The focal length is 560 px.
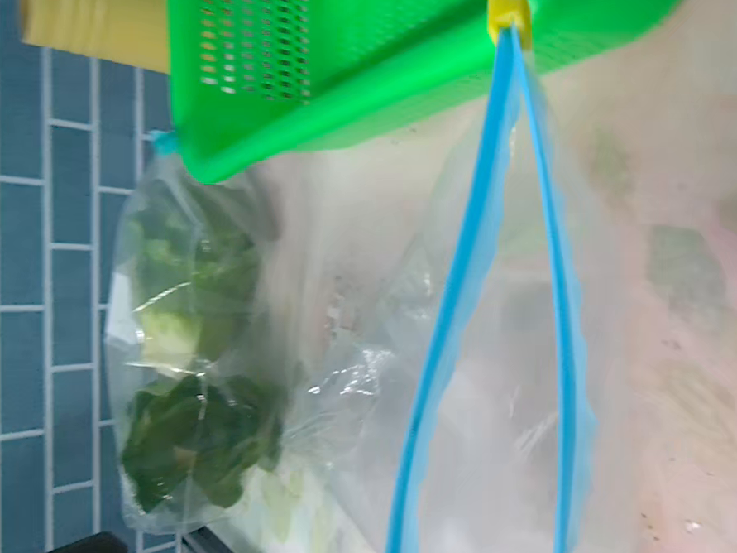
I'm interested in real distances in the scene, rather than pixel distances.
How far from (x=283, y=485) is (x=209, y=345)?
0.437ft

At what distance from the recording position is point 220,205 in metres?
0.53

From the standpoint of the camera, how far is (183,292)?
502mm

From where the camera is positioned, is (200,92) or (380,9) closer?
(380,9)

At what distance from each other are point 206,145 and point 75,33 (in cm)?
21.0

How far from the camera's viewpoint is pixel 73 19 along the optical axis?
54.2 centimetres

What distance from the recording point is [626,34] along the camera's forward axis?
0.675 feet

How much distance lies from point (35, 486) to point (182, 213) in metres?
0.40

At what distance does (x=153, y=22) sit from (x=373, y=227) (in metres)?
0.29

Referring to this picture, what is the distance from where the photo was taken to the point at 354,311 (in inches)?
17.08

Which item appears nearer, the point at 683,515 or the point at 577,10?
the point at 577,10

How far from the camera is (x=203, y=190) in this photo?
1.708 feet

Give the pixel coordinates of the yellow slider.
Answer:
(506,9)

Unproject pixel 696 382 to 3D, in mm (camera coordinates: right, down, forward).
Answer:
(128, 39, 194)

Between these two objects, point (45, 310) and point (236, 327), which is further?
point (45, 310)

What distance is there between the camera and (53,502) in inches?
29.31

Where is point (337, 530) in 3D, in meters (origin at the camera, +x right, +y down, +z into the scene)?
(-0.018, 0.183, 0.453)

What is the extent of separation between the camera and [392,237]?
387 mm
